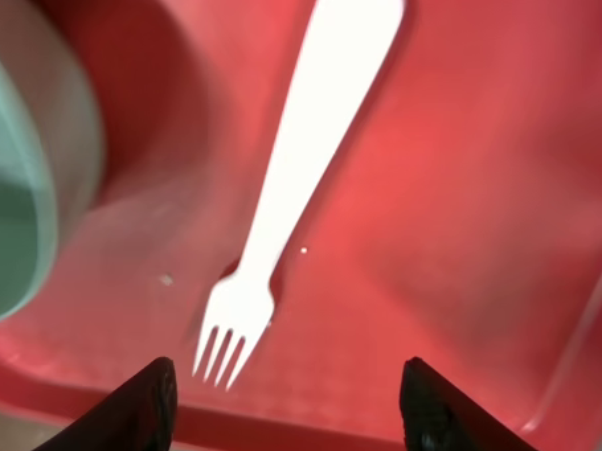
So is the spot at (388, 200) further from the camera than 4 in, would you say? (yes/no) yes
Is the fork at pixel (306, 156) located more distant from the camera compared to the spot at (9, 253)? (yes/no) no
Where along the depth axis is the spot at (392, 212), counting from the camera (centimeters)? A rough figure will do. 14
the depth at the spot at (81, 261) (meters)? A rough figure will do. 0.18
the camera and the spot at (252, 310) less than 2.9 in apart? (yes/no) no
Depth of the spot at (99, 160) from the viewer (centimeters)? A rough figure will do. 14
